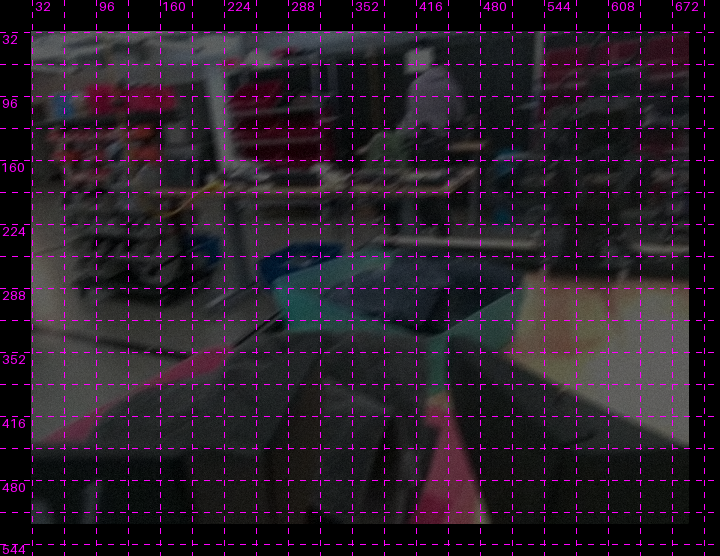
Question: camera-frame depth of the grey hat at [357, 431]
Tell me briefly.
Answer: It's 0.16m away.

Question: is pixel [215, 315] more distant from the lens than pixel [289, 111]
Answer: no

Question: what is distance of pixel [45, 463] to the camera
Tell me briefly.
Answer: 0.03m.

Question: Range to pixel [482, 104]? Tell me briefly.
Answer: About 4.91m from the camera.

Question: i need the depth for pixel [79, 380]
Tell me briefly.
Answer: The camera is 2.26m from pixel [79, 380].

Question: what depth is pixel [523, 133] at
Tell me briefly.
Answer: It's 4.81m away.

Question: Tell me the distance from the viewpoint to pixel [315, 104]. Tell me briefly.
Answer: Depth: 5.25m.

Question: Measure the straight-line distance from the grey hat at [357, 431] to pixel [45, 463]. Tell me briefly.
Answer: It's about 0.14m.

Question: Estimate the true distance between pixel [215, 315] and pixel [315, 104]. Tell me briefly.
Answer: Looks like 3.24m.

